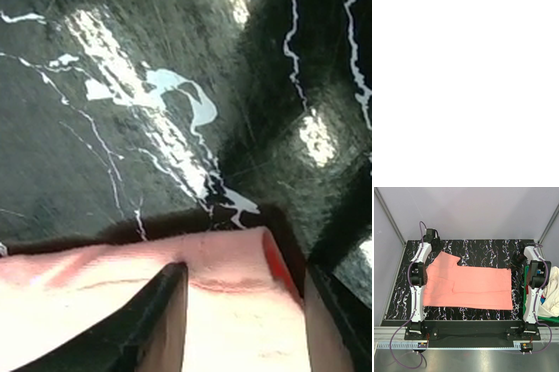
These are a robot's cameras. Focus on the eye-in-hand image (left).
Of point 24,74 and point 106,0, the more remote from the camera is point 24,74.
Going straight from point 123,27 to point 307,362 covers 11.9 centimetres.
The distance from the camera to point 123,27 is 11.5 centimetres.
The direct distance between point 162,202 and point 24,74 works out to 4.6 centimetres.
In this photo, of point 307,362 and point 162,202, the one closer to the camera is point 162,202.
The picture puts point 109,135 at a depth of 13.8 centimetres.
Seen from the camera, point 153,162 lies at a depth of 13.9 centimetres.
